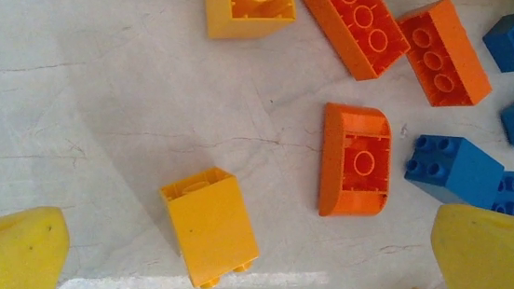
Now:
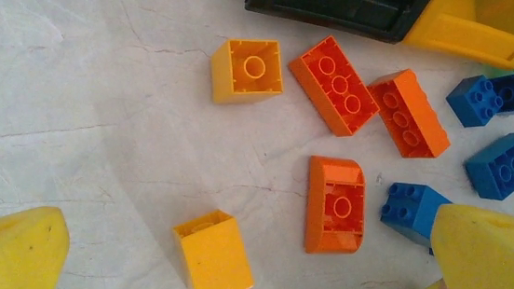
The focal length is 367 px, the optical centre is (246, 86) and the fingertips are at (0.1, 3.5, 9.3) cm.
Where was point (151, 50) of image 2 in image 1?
out of view
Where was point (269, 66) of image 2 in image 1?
out of view
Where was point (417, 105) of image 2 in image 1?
[455, 43]
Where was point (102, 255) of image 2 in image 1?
[75, 221]
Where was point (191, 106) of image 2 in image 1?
[180, 42]
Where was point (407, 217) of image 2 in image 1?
[439, 174]
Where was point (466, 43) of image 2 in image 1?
out of view
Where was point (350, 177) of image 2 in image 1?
[374, 128]
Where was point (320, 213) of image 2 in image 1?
[338, 169]
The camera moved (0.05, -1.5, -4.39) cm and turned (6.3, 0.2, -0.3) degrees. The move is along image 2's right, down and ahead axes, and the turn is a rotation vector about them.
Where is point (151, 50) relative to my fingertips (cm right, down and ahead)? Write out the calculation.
Same point in image 1: out of view, so can't triangulate
Depth ≈ 23.1 cm
Right of the camera = (x - centre x) × depth / focal length = (151 - 246) × 23.1 / 367 = -6.0 cm
Down from the camera = (y - centre y) × depth / focal length = (50 - 86) × 23.1 / 367 = -2.3 cm
Offset = (right, down, depth) - fingertips = (-6.0, -2.3, 23.1) - (0.1, 3.5, 9.3) = (-6.1, -5.8, 13.8) cm
Between the fingers? no
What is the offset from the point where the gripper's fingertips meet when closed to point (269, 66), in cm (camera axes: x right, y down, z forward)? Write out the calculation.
Same point in image 1: out of view, so can't triangulate
Depth ≈ 21.7 cm
Right of the camera = (x - centre x) × depth / focal length = (269 - 246) × 21.7 / 367 = 1.4 cm
Down from the camera = (y - centre y) × depth / focal length = (66 - 86) × 21.7 / 367 = -1.2 cm
Offset = (right, down, depth) - fingertips = (1.4, -1.2, 21.7) - (0.1, 3.5, 9.3) = (1.3, -4.7, 12.4) cm
Between the fingers? no
